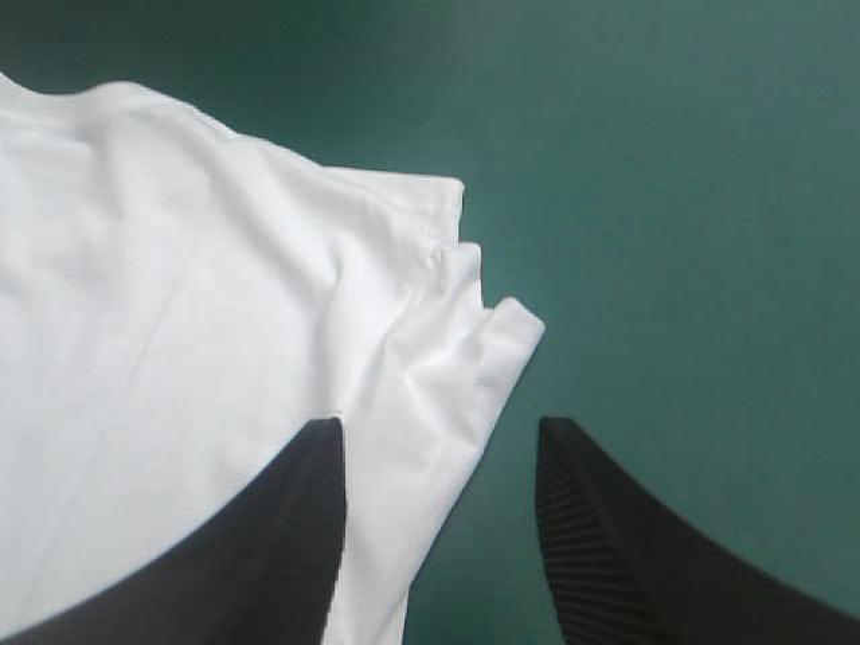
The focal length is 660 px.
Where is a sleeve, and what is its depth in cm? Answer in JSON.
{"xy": [504, 336], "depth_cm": 33.2}
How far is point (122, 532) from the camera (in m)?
0.293
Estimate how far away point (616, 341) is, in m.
0.336
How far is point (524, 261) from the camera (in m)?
0.358
